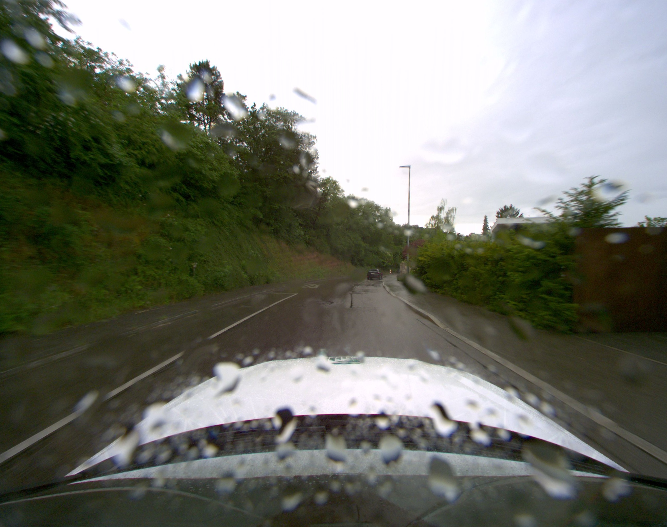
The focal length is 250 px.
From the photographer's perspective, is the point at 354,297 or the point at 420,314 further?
the point at 354,297

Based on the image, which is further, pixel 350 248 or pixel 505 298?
pixel 350 248

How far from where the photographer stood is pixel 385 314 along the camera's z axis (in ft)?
25.2

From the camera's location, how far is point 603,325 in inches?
189

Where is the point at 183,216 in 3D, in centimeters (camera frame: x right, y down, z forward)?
(-800, -233, 1293)

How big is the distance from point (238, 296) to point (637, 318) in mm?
12149

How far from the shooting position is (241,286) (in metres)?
15.3

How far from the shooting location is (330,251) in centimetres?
4233

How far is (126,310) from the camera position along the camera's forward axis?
7244mm

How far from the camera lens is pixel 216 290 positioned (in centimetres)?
1227

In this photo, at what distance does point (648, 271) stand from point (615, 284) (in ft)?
1.70

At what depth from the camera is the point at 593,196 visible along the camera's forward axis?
15.2 ft

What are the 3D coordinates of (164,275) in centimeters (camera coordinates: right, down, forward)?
(-652, 50, 935)

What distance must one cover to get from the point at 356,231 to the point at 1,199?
2048 inches

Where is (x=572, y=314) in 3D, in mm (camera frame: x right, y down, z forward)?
(4528, 997, 4812)

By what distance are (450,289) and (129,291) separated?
37.5 feet

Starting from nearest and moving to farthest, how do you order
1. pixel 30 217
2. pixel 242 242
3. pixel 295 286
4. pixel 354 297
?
1. pixel 30 217
2. pixel 354 297
3. pixel 242 242
4. pixel 295 286

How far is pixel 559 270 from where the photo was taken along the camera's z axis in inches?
211

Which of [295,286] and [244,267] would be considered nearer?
[244,267]

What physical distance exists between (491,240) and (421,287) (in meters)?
6.06

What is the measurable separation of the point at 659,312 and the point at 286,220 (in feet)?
85.4

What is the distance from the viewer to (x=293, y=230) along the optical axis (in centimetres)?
3102

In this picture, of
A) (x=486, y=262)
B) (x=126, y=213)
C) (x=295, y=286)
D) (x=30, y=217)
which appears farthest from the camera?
(x=295, y=286)
